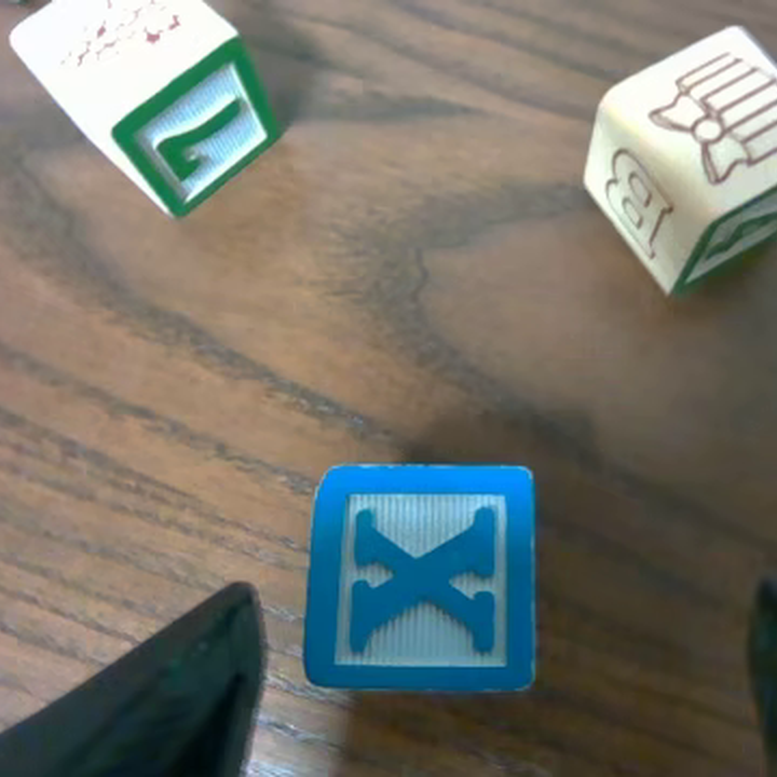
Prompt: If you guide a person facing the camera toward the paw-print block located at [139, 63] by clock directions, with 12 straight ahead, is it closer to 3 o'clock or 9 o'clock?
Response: 3 o'clock

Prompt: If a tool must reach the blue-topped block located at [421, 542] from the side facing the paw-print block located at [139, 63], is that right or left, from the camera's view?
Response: left

